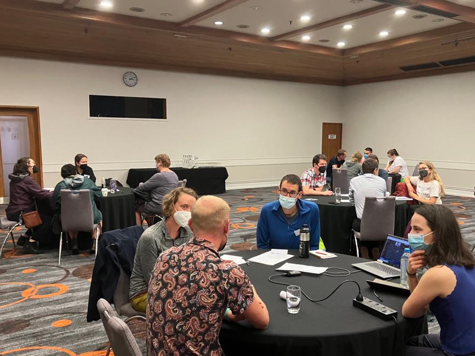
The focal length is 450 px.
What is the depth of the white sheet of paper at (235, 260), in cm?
301.8
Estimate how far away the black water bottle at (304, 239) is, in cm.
311.9
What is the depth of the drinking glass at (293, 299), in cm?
219.5
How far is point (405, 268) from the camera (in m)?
2.602
